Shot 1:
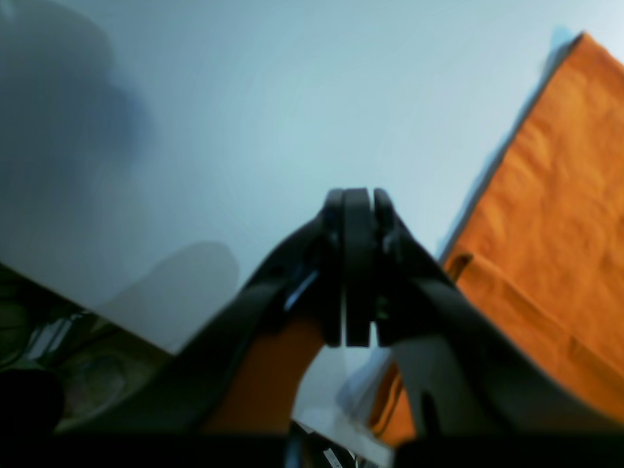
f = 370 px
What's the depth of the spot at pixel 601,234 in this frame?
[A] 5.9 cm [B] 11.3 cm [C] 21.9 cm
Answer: C
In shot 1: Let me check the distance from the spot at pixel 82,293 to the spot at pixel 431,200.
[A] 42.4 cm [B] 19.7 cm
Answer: B
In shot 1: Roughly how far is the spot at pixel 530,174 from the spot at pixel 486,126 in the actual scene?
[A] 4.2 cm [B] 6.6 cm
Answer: A
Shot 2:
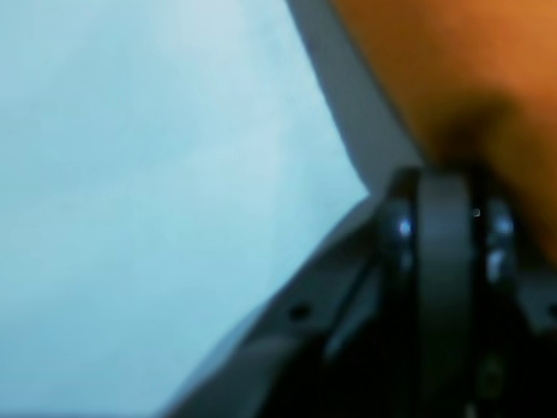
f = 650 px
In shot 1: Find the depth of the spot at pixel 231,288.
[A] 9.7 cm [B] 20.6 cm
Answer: B
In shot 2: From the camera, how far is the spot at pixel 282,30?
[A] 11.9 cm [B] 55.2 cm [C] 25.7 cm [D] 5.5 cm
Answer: A
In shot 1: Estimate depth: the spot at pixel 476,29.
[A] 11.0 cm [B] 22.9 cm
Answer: B
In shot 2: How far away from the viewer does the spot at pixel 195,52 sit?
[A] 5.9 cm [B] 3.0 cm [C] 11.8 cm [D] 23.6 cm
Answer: C
